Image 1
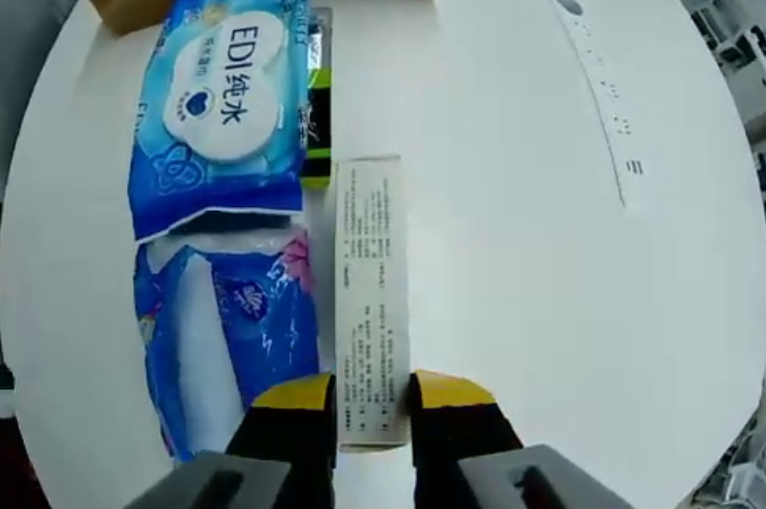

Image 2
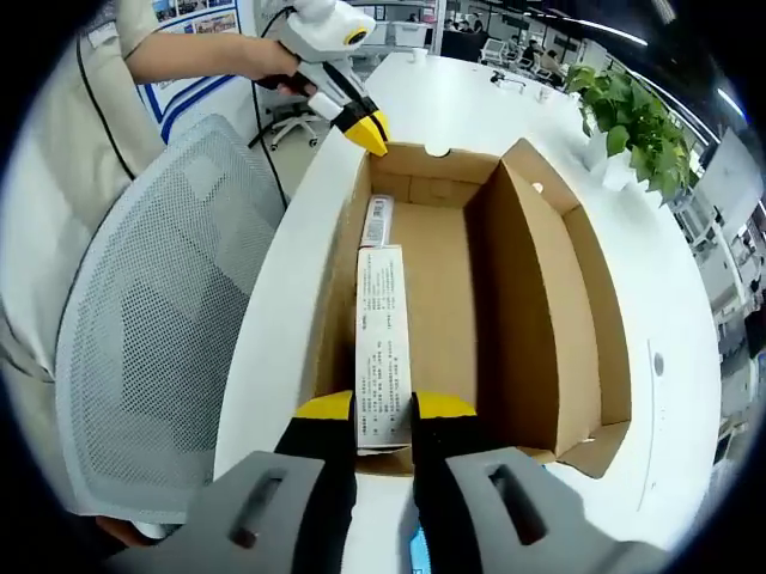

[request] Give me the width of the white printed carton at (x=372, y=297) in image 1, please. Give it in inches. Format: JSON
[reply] {"result_in": 1.0}
